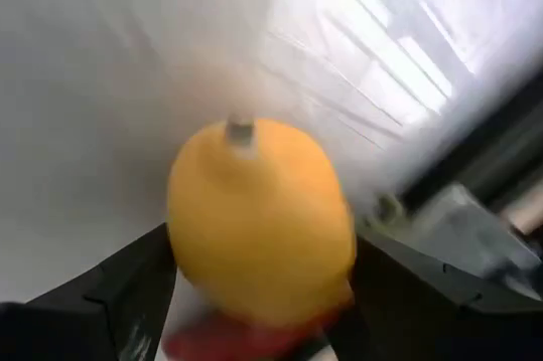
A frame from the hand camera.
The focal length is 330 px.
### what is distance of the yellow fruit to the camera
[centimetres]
7.8 centimetres

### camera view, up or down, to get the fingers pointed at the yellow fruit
up

